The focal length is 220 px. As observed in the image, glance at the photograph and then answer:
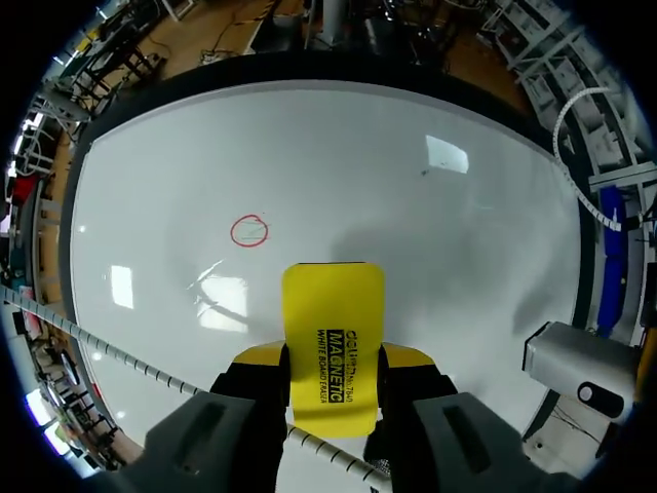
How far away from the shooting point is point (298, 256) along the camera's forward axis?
168 mm

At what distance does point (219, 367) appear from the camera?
0.539 feet

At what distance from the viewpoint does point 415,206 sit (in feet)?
0.564

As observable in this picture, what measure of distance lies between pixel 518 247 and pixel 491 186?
77 mm

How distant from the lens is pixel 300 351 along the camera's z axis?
9.3cm

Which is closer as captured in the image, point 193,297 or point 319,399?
point 319,399

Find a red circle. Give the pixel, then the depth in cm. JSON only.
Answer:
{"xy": [249, 230], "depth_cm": 16.7}

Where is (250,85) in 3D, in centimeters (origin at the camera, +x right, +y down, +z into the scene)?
(-8.7, -17.3, 16.5)

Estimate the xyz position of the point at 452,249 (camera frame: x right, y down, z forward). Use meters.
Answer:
(0.106, -0.002, 0.174)

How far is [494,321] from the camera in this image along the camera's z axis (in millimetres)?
177

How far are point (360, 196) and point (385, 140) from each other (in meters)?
0.060

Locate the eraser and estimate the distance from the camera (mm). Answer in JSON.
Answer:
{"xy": [333, 339], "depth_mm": 93}

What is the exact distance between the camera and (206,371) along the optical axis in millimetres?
163

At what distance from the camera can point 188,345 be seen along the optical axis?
0.163m

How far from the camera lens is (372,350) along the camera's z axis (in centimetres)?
9.3

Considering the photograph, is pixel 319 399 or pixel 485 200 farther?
pixel 485 200

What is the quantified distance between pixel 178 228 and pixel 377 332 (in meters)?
0.189

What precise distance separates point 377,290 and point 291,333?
4.4 cm
